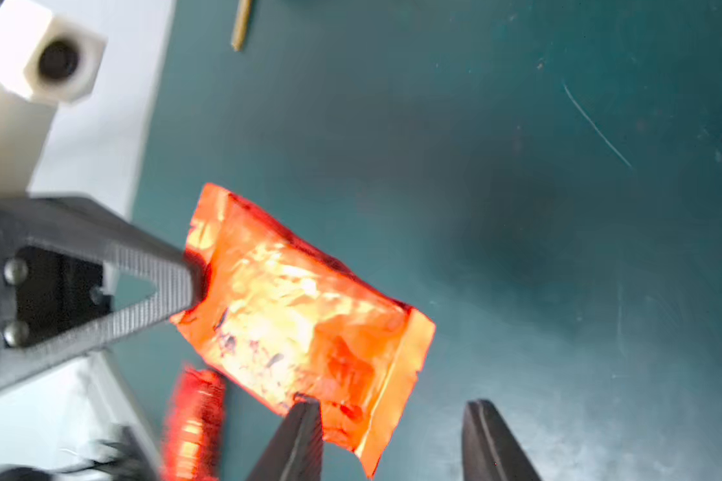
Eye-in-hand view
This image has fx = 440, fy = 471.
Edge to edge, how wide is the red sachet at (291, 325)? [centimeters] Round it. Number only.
5
